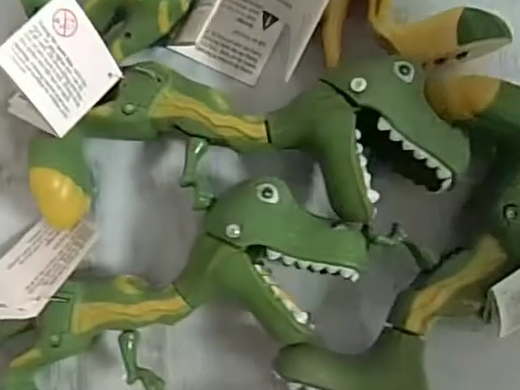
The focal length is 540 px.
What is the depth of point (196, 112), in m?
0.234
